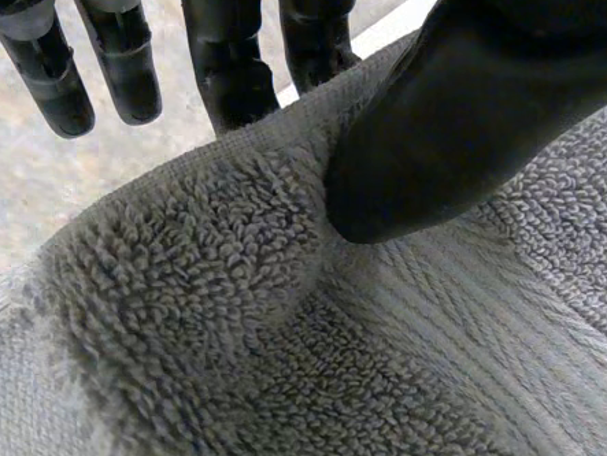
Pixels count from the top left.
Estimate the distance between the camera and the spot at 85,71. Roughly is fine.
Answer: I'd estimate 0.58 metres.
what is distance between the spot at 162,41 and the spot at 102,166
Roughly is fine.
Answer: It's about 0.15 metres.
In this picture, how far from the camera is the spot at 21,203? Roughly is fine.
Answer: 0.58 metres, roughly.
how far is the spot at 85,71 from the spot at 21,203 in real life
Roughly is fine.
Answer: Estimated: 0.16 metres.
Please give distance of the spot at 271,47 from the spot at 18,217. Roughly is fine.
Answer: Approximately 0.35 metres.
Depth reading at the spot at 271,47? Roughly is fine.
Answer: Looks like 0.66 metres.
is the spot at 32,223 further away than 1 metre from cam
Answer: No
